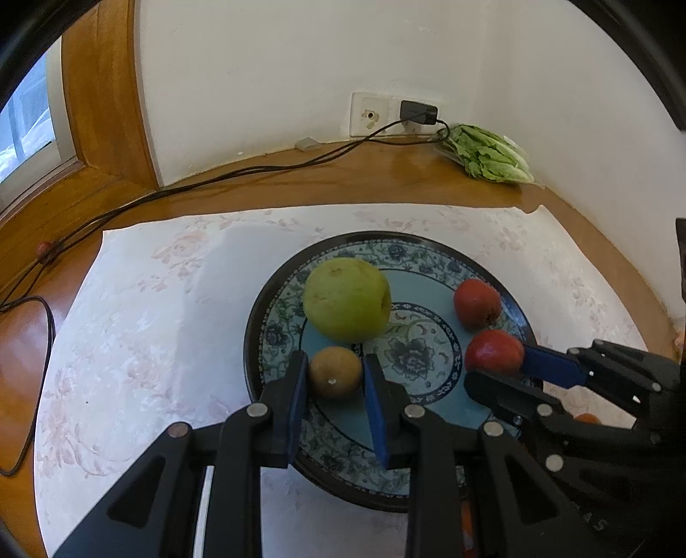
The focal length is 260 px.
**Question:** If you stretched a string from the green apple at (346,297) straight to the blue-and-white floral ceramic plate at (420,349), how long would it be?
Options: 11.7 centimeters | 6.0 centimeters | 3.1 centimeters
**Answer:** 6.0 centimeters

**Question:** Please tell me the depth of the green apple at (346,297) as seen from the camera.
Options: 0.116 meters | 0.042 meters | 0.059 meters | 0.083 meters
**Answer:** 0.116 meters

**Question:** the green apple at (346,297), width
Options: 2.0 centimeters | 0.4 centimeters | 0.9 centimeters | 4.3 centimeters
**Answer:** 4.3 centimeters

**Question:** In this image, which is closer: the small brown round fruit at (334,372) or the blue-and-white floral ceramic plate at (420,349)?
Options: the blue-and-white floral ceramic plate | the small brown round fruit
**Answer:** the small brown round fruit

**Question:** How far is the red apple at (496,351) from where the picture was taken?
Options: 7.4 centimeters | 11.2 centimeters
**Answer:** 11.2 centimeters

